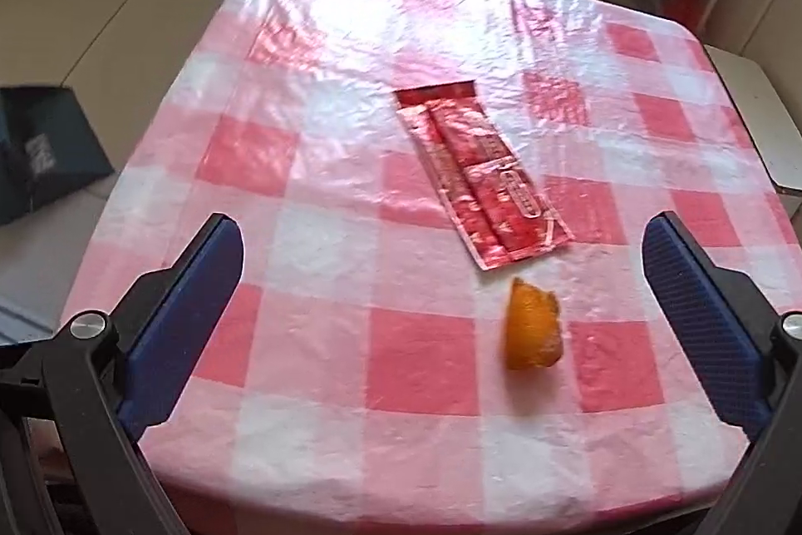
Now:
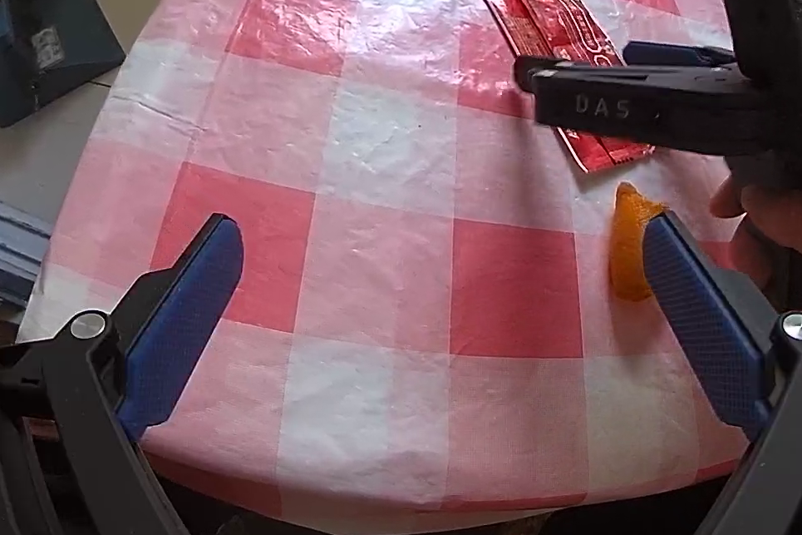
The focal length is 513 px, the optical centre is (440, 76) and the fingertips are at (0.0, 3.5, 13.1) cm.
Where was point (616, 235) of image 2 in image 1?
[510, 319]
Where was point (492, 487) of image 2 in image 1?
[399, 512]
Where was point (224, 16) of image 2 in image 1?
[194, 148]
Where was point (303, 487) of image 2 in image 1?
[249, 502]
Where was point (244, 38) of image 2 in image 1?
[210, 167]
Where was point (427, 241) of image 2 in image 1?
[349, 324]
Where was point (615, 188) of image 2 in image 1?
[511, 282]
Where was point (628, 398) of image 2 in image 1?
[521, 449]
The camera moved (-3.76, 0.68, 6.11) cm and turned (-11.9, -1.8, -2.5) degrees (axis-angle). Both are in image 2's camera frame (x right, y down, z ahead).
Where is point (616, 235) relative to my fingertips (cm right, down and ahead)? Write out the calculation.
Same point in image 1: (510, 319)
Lens distortion: too large to triangulate
Depth by eye ≈ 20.6 cm
Right of the camera ≈ 7.7 cm
Down from the camera ≈ 6.9 cm
Offset = (right, down, depth) - fingertips = (7.7, 6.9, 20.6) - (0.0, 3.5, 13.1) = (7.7, 3.4, 7.5) cm
Is that point where the fingertips would close? no
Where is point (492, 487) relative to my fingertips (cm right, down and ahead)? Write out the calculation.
Same point in image 1: (399, 512)
Lens distortion: too large to triangulate
Depth by eye ≈ 13.5 cm
Right of the camera ≈ 1.8 cm
Down from the camera ≈ 14.3 cm
Offset = (right, down, depth) - fingertips = (1.8, 14.3, 13.5) - (0.0, 3.5, 13.1) = (1.8, 10.8, 0.4) cm
Is that point where the fingertips would close? no
